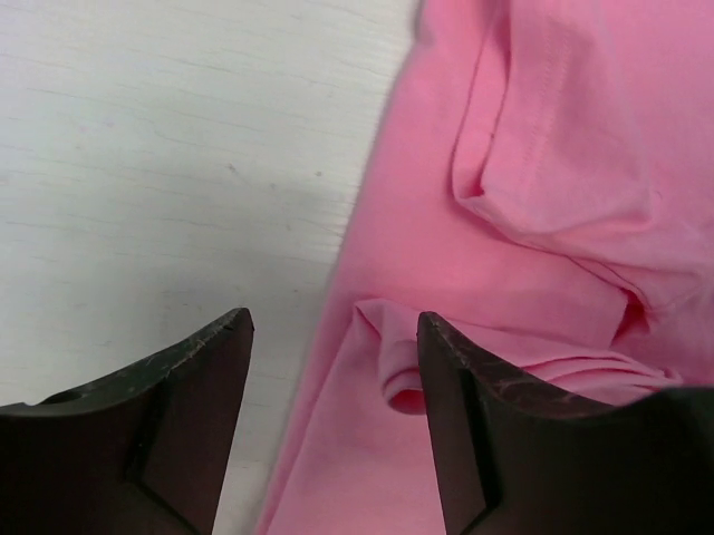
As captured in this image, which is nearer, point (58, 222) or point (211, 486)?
point (211, 486)

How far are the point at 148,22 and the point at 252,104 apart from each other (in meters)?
0.053

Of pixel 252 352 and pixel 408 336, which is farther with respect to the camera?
pixel 252 352

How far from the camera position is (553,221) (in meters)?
0.181

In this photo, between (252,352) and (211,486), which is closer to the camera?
(211,486)

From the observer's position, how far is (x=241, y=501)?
0.644ft

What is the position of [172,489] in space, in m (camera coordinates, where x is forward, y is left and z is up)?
(0.088, 0.036, -0.044)

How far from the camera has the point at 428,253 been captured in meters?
0.196

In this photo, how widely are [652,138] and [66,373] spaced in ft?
0.919

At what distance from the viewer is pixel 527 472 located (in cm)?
5.9

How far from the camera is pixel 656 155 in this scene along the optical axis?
19.8 centimetres

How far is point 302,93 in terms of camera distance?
187mm

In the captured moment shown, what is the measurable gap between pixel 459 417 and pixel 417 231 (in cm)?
11.5

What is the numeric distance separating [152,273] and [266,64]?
0.102 m

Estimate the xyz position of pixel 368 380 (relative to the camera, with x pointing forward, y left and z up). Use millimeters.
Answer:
(192, -9, -48)

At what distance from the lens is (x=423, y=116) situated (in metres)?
0.192

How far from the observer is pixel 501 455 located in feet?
0.220

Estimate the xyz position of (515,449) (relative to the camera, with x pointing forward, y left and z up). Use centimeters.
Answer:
(6.1, -2.4, -2.5)

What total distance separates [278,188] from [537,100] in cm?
11.7

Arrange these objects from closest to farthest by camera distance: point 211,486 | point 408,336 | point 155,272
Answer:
point 211,486 < point 408,336 < point 155,272

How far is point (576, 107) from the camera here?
0.595 feet

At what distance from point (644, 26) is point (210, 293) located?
228mm

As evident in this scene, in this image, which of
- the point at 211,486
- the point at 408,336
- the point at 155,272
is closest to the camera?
the point at 211,486
